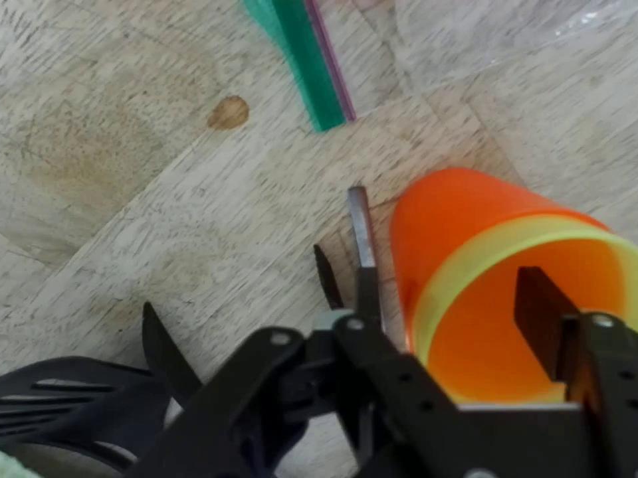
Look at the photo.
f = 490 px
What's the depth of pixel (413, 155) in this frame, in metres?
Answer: approximately 0.218 metres
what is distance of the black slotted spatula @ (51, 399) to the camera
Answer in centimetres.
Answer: approximately 21.4 centimetres
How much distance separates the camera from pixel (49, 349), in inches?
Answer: approximately 9.8 inches
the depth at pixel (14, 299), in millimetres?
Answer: approximately 236 millimetres
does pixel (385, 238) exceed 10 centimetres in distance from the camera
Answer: yep
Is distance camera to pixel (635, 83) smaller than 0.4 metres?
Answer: yep
